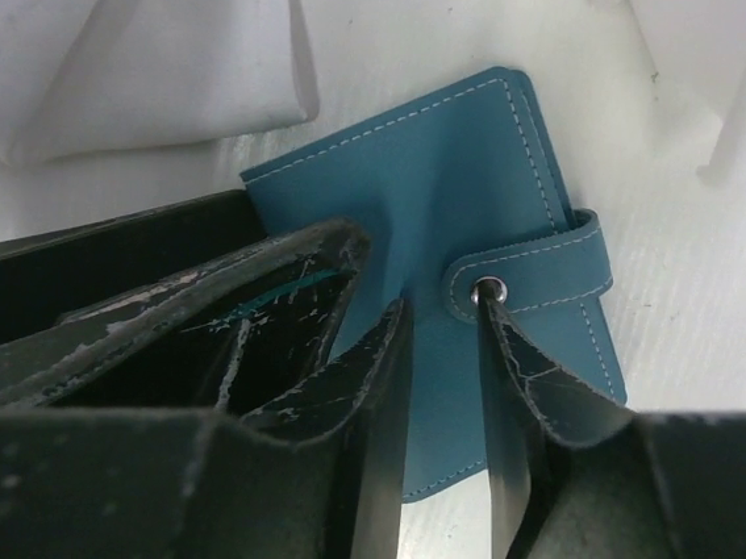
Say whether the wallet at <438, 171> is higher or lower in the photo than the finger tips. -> Higher
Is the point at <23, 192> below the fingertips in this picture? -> No
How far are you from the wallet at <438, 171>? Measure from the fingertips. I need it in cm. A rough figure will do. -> 4 centimeters
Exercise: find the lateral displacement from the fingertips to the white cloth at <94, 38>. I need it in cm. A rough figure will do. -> Left: 8 centimeters
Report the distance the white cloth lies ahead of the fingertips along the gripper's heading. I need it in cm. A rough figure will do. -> 4 centimeters
